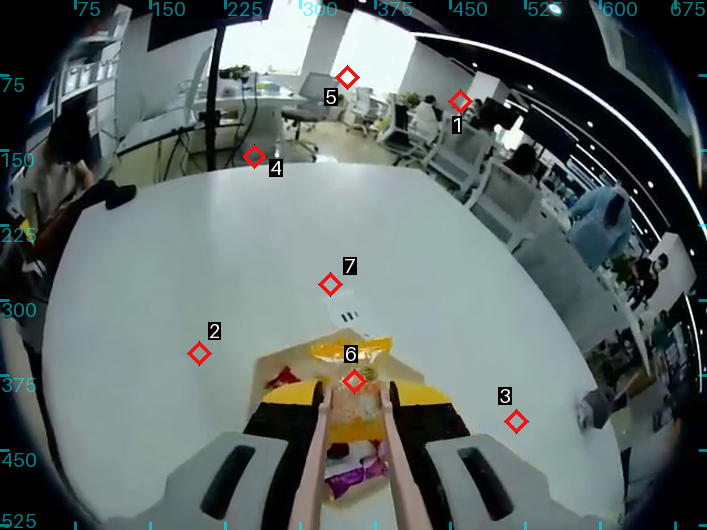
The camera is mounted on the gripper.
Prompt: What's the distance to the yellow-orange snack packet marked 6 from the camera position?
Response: 11.9 centimetres

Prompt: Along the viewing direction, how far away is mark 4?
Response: 199.7 centimetres

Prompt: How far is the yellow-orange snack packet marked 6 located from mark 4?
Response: 248.5 centimetres

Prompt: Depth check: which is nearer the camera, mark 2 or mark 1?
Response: mark 2

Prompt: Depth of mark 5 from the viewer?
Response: 342.3 centimetres

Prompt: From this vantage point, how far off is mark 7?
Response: 35.8 centimetres

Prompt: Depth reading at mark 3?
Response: 26.7 centimetres

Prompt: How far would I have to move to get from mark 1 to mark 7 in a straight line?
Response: 675.0 centimetres

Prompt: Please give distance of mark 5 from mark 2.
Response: 509.0 centimetres

